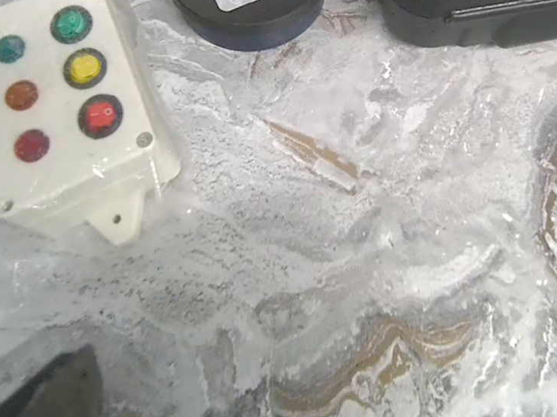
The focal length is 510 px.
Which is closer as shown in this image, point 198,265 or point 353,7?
point 198,265

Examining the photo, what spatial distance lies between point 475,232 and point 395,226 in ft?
0.108

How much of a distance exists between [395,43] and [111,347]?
0.171 meters

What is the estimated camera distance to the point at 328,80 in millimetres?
236

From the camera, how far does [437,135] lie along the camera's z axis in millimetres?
223

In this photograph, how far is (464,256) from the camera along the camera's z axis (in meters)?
0.207

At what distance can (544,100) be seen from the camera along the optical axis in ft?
0.732

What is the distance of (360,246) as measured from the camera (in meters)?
0.212

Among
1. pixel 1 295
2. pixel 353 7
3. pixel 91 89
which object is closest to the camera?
pixel 91 89

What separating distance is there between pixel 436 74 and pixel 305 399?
5.56 inches

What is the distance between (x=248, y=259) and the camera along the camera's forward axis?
215mm

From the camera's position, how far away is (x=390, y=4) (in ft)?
0.684

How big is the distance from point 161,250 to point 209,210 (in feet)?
0.076

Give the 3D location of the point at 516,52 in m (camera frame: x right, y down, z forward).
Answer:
(0.118, -0.072, 0.232)

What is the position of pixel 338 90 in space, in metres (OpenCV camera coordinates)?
(0.029, -0.052, 0.233)

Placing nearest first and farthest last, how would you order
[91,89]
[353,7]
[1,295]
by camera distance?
[91,89] → [1,295] → [353,7]

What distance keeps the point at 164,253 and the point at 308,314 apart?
0.203 feet

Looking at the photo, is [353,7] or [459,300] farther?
[353,7]

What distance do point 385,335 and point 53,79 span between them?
155 millimetres

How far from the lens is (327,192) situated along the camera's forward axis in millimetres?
220

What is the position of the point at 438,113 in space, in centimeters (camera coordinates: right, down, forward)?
(7.4, -4.1, 22.6)

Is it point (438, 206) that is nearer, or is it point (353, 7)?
point (438, 206)

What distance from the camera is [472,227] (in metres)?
0.210
